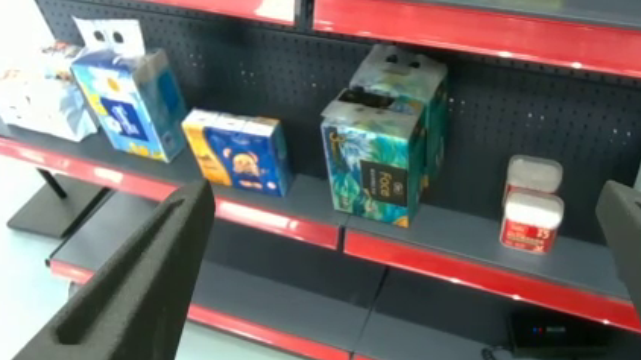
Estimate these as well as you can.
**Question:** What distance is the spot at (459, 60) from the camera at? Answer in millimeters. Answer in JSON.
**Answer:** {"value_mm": 820}

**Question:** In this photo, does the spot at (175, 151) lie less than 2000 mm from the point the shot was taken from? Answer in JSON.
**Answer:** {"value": true}

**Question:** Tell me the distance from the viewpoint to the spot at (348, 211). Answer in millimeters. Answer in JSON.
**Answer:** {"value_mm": 819}

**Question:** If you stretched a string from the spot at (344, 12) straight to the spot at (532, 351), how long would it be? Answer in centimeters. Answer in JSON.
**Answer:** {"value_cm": 76.8}

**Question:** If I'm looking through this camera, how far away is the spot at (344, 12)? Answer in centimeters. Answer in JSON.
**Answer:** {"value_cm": 54.8}

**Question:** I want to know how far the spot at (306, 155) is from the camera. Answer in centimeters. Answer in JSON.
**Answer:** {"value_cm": 97.2}

